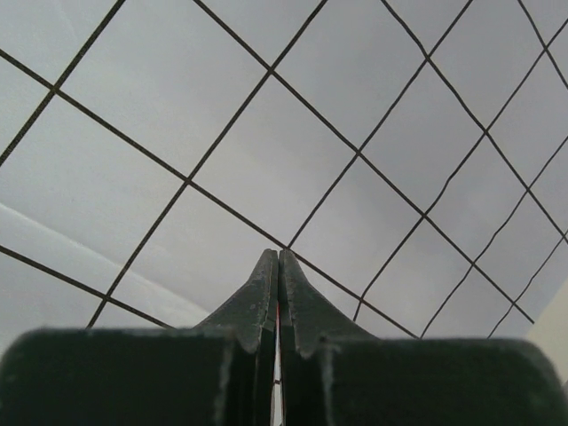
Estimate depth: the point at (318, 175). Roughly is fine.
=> Roughly 26 centimeters.
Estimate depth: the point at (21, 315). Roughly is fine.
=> Roughly 21 centimeters.
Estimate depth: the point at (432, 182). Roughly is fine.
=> Roughly 30 centimeters.
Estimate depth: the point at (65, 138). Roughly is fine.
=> Roughly 20 centimeters.
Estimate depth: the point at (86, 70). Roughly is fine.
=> Roughly 20 centimeters.
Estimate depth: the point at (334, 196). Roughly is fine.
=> Roughly 27 centimeters.
